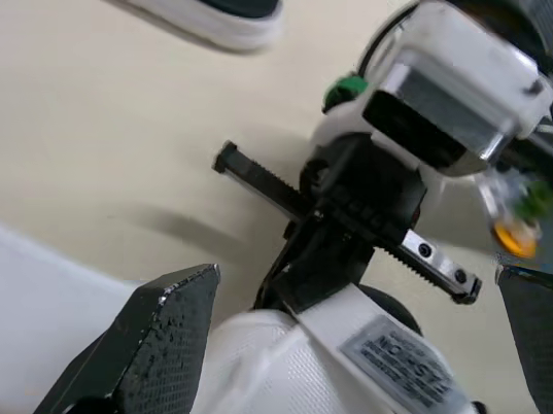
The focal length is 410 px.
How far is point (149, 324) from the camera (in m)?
0.065
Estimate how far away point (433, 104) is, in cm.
11.4
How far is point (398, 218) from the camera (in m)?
0.154
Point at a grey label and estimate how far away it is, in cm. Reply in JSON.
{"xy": [407, 370], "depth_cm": 11.4}
